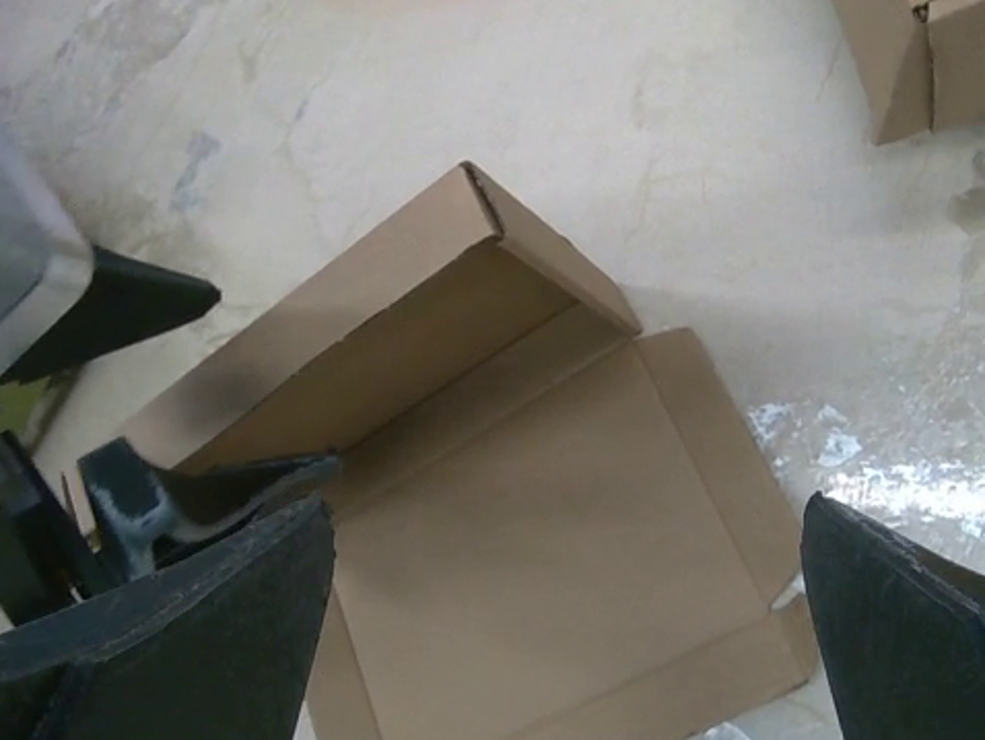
<question>How far forward of the tool tip is the cardboard seen at [565, 526], along the tool axis? (Unit: cm) No need to be exact.</question>
<answer>11</answer>
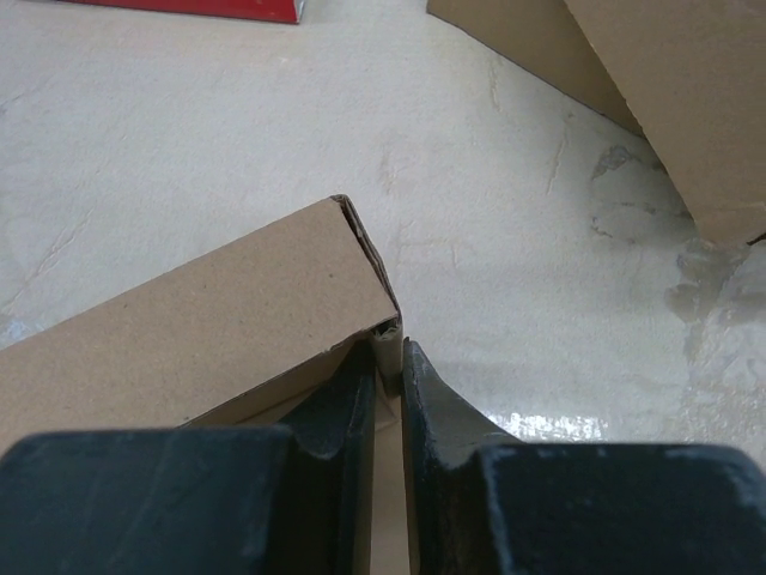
<question>How far forward of the tool tip is the cardboard seen at [685, 60], along the tool axis? (Unit: cm) No need to be exact.</question>
<answer>8</answer>
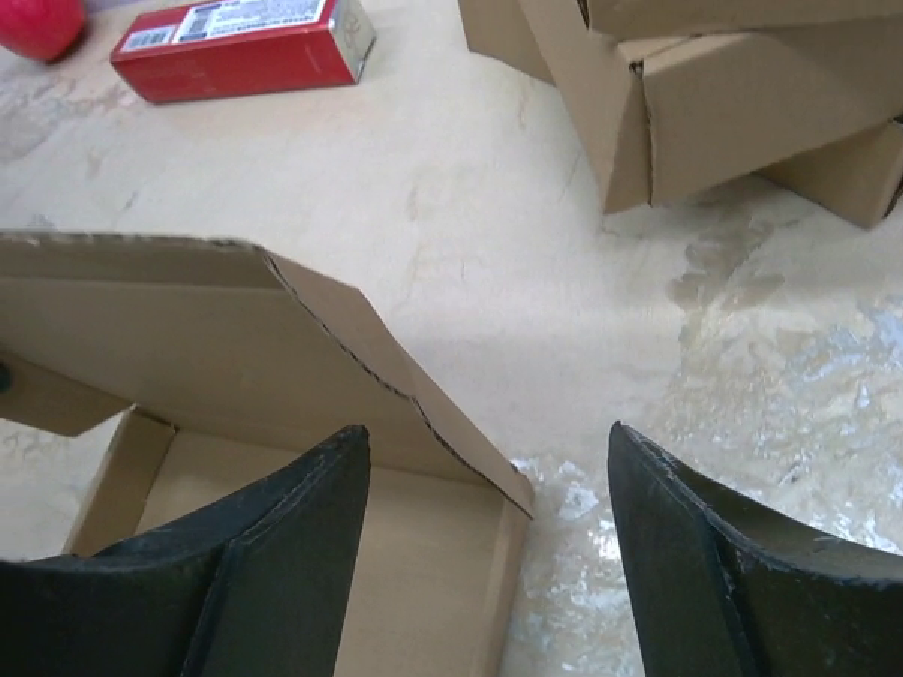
<question>How far forward of the tool tip is the box seen at [237, 47], along the tool axis? (Unit: cm) No need to be exact.</question>
<answer>32</answer>
